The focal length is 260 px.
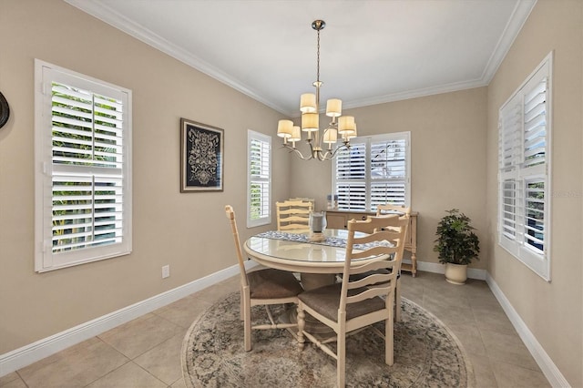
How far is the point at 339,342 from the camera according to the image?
1.57 metres

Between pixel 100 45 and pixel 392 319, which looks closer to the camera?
pixel 392 319

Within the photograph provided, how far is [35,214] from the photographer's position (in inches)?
73.0

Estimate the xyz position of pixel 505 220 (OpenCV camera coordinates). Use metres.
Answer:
(2.24, 0.28, 2.72)

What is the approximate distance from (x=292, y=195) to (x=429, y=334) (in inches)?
129

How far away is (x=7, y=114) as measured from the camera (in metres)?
1.73

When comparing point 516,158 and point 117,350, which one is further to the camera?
point 516,158

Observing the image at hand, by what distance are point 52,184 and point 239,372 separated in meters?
1.92

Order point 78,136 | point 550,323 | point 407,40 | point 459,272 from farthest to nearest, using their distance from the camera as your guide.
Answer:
point 459,272
point 407,40
point 78,136
point 550,323

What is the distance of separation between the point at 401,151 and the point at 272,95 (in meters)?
2.24

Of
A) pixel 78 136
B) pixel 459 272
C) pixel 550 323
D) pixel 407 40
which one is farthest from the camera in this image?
pixel 459 272

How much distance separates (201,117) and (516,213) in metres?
3.44

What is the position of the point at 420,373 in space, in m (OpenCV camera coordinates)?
(0.86, 1.21, 1.74)

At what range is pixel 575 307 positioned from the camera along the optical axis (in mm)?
1444

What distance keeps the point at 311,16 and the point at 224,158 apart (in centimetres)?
198

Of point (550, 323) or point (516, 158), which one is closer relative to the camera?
point (550, 323)

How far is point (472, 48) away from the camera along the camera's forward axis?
2773mm

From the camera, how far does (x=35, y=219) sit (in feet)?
6.09

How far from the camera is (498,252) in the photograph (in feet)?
9.85

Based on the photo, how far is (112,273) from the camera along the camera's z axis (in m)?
2.33

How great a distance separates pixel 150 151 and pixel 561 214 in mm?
3313

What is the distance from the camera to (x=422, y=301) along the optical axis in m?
2.89

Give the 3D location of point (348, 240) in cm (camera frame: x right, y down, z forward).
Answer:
(34, 28, 153)
